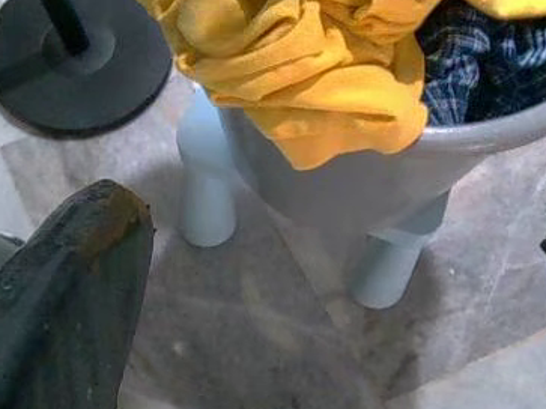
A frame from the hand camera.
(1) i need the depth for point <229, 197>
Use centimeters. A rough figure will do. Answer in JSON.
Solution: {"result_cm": 80}
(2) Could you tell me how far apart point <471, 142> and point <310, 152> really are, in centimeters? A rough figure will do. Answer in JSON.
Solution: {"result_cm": 9}
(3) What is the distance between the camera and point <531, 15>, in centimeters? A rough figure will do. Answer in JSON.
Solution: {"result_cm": 36}
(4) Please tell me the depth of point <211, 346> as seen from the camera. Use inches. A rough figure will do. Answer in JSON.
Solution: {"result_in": 34}
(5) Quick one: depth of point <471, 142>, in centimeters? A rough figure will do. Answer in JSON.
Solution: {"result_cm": 34}
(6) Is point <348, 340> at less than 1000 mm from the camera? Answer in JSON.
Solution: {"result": true}
